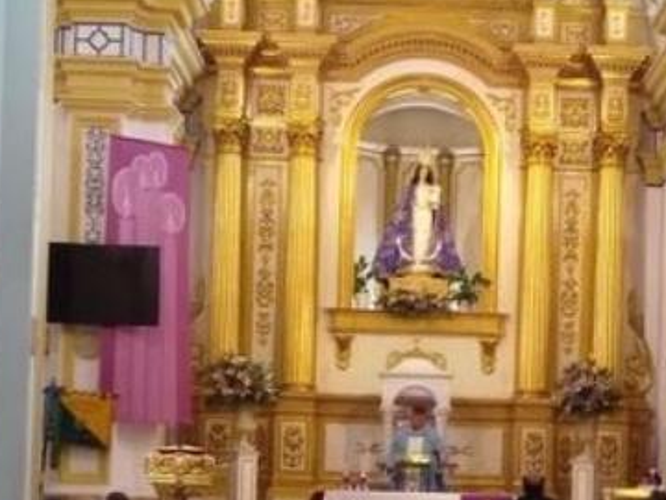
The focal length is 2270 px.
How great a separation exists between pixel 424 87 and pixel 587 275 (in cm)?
276

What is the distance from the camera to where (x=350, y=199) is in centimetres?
2526

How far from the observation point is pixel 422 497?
2040cm

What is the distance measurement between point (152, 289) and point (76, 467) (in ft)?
7.91

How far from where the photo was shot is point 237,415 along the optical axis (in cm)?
2435

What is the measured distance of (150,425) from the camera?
20738 millimetres

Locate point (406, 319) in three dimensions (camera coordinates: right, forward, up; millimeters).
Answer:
(804, 24949, -762)

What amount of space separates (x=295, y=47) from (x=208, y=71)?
1009 millimetres

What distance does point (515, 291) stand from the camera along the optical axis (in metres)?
25.1

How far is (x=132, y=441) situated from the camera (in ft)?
68.8

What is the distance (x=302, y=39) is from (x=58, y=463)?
7005mm

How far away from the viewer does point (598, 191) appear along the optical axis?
81.5ft

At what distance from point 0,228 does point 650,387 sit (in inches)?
470

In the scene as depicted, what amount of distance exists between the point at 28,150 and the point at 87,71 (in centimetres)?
702

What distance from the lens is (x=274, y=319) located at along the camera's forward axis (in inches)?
978

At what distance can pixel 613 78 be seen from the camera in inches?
971

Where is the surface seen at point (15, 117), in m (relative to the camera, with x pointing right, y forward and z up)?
(-1.92, 14.04, 0.80)

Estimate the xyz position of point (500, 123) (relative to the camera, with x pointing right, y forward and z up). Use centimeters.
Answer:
(185, 2505, 140)
